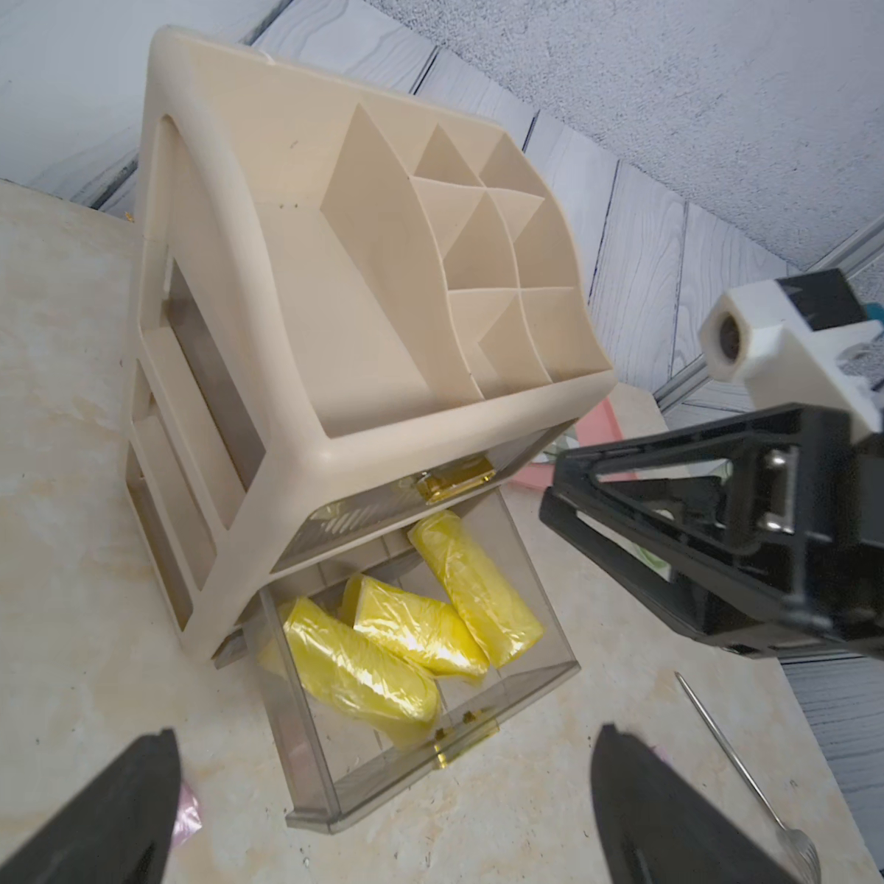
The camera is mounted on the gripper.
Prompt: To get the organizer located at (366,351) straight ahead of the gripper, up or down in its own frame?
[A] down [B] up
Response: B

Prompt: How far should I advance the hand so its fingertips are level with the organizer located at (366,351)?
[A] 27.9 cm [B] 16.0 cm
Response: B

